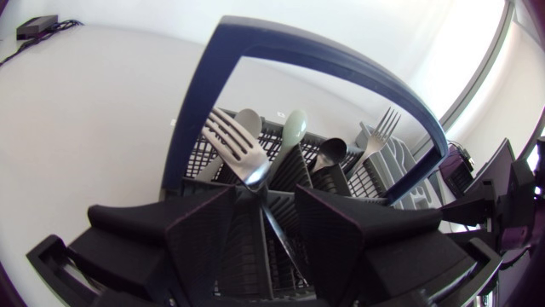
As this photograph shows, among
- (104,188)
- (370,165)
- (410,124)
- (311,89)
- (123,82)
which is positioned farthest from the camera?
(410,124)

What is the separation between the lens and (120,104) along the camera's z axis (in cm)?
25.4

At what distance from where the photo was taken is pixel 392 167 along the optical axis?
440mm

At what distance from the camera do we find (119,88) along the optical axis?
0.28m

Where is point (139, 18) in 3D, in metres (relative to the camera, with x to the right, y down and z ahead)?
(-0.405, -0.390, 0.435)

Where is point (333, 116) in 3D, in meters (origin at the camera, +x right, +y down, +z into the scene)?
(0.212, -0.069, 0.565)

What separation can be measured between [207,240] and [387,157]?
1.765ft

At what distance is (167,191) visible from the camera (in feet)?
0.28

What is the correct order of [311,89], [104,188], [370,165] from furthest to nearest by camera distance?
[311,89], [370,165], [104,188]

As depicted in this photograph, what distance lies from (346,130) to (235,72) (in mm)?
357

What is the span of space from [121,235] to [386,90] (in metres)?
0.10

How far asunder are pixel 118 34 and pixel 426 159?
73.7 centimetres

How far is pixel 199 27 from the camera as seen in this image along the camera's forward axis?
1.666ft

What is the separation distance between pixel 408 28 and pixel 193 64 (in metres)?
0.81

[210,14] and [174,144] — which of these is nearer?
[174,144]

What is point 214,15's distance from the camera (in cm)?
48.8

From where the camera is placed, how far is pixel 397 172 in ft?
1.38

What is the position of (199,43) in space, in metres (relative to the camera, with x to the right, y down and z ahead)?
(-0.208, -0.305, 0.542)

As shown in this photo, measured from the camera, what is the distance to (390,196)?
0.580ft

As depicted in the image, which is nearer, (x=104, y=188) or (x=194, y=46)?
(x=104, y=188)

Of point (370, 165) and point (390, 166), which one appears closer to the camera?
point (370, 165)

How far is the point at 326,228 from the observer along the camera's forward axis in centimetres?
6.6

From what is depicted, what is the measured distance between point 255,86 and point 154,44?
0.32m
